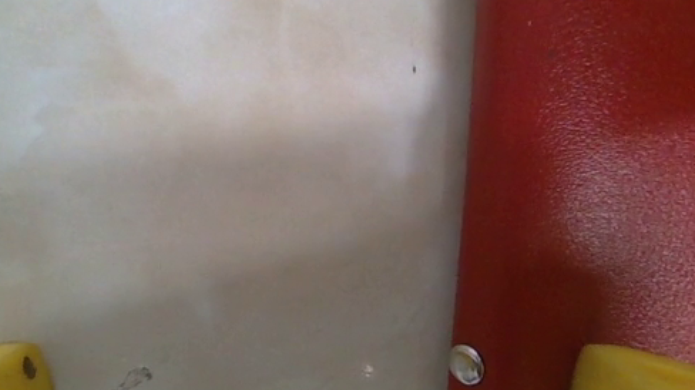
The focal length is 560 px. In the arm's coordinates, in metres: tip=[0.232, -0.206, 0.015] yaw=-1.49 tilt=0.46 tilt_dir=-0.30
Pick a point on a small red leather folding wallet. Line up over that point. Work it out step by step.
Small red leather folding wallet: at (617, 197)
Where the gripper would land: (301, 358)
Gap right in the image ~ 0.049 m
Gap up in the image ~ 0.030 m
Image right, in the arm's axes = (cos(yaw), sin(yaw)) = (cos(-1.49), sin(-1.49)) = (0.081, -0.997)
Image up, in the arm's axes = (-sin(yaw), cos(yaw)) = (0.997, 0.081)
Move = gap right * image right + gap up * image up = 0.049 * (0.081, -0.997) + 0.030 * (0.997, 0.081) = (0.034, -0.046) m
Goal = tip + move = (0.232, -0.206) + (0.034, -0.046) = (0.266, -0.252) m
Length of the move = sqrt(0.034**2 + (-0.046)**2) = 0.057 m
Lined up to begin with (within 0.02 m)? 0.057 >= 0.02, so no
